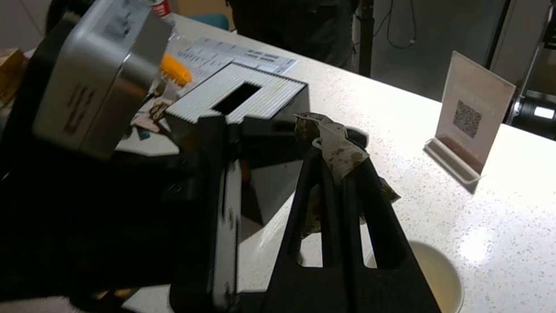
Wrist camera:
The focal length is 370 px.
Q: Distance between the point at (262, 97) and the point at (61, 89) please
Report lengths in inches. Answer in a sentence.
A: The 3D distance between the point at (262, 97) and the point at (61, 89) comes to 13.8 inches.
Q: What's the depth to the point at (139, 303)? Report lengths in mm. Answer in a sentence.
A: The point at (139, 303) has a depth from the camera of 448 millimeters.
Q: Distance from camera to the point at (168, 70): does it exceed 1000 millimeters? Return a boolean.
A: False
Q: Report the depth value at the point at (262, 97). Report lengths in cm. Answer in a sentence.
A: The distance between the lens and the point at (262, 97) is 46.7 centimeters.
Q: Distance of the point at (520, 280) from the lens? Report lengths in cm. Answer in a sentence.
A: In camera coordinates, the point at (520, 280) has a depth of 40.1 centimeters.
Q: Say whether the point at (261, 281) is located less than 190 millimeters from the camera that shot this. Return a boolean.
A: False
